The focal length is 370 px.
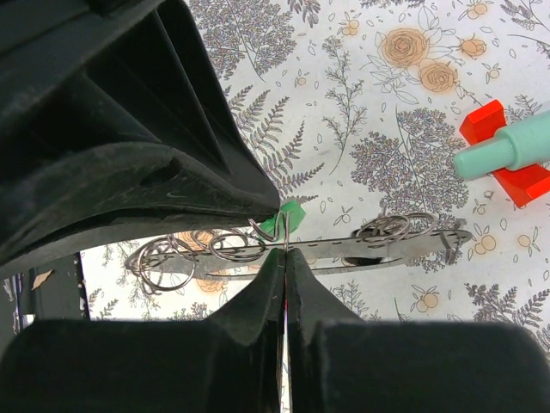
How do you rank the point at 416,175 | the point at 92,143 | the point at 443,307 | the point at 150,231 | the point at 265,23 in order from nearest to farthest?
the point at 92,143
the point at 150,231
the point at 443,307
the point at 416,175
the point at 265,23

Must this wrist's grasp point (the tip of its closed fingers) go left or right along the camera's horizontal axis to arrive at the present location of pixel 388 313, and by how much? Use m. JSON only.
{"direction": "right", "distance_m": 0.079}

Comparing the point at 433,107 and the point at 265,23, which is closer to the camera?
the point at 433,107

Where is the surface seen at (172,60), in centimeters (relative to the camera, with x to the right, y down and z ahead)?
(-2.7, -3.8, 9.7)

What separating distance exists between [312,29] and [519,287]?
10.87 inches

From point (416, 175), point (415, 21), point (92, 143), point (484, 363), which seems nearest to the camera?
point (484, 363)

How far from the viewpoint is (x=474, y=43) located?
30.6cm

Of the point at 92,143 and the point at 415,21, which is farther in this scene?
the point at 415,21

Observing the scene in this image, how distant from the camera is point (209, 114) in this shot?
126 mm

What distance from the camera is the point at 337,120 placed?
1.038 ft

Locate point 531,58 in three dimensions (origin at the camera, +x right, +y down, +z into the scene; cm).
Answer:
(20.8, -12.0, 29.2)

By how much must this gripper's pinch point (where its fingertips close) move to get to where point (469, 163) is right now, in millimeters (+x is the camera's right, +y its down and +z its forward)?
(131, -50, 105)

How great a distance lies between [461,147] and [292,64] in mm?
164

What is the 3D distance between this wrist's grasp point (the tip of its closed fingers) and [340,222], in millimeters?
153

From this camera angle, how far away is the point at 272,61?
0.35 meters

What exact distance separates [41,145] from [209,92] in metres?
0.07

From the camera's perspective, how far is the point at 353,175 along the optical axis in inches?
11.85

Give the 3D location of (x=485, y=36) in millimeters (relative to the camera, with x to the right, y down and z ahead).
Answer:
(177, -143, 305)

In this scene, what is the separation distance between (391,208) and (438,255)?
0.05 meters

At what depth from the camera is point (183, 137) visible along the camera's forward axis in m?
0.10

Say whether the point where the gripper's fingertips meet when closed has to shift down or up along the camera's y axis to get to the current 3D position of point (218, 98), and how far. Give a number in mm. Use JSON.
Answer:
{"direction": "up", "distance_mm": 56}

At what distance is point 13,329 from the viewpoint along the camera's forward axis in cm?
33.2

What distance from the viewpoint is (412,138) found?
0.30m

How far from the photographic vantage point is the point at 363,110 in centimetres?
31.3

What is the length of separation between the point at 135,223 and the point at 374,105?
0.872 feet

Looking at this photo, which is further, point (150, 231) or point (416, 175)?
point (416, 175)

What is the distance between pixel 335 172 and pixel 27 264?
0.835 feet
